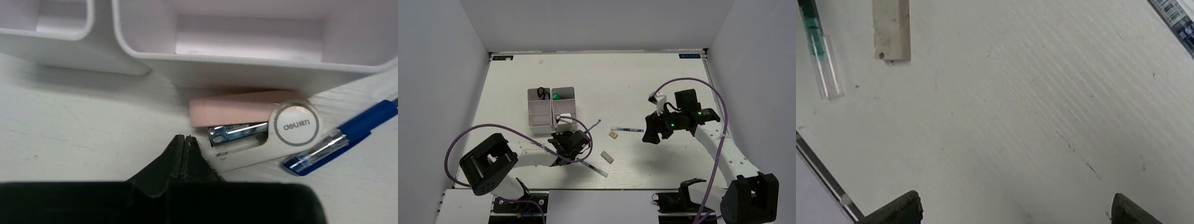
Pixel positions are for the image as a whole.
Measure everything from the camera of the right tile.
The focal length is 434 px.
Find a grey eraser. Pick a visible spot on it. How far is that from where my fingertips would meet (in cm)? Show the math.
Where the fingertips would meet: at (1015, 203), depth ≈ 14.9 cm
Grey eraser: at (891, 18), depth ≈ 27.1 cm
Ahead = object depth - fingertip depth = 27.1 - 14.9 = 12.2 cm
Right of the fingertips ≈ -8.3 cm
Down from the fingertips ≈ -10.3 cm
Straight-line distance = sqrt(ahead^2 + right^2 + down^2) = sqrt(12.2^2 + (-8.3)^2 + (-10.3)^2) = 18.0 cm
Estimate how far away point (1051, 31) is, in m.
0.25
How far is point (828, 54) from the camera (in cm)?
30.4
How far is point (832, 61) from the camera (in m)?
0.30
